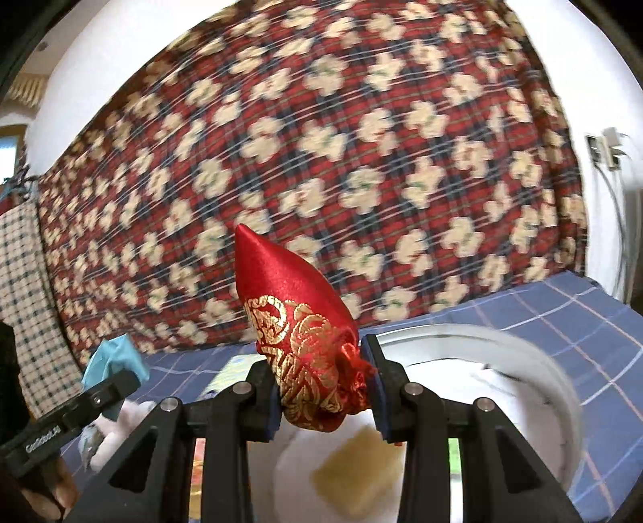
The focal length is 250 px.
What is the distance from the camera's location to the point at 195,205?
15.30 inches

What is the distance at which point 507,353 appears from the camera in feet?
0.653

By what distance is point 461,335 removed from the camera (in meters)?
0.244

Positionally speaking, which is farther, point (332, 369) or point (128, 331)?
point (128, 331)

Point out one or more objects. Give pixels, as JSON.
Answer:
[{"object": "teal cloth", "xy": [116, 362]}, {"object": "yellow sponge", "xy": [357, 466]}, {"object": "round white basin", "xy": [534, 362]}]

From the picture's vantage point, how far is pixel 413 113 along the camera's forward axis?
0.325 meters

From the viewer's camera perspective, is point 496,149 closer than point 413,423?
No

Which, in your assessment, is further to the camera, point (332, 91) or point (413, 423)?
point (332, 91)

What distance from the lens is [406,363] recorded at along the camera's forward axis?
282mm

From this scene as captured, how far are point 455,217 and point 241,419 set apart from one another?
0.416m

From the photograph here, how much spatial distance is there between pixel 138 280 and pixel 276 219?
0.373 metres

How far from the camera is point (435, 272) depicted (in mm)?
403

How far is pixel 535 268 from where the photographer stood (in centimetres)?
36.2

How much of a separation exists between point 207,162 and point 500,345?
1.648ft

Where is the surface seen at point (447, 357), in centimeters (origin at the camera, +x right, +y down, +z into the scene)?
(15.0, 9.7, 26.3)

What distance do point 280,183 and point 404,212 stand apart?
0.675 feet

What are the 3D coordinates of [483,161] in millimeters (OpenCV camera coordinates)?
(270, -197, 321)

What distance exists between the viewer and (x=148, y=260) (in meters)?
0.432
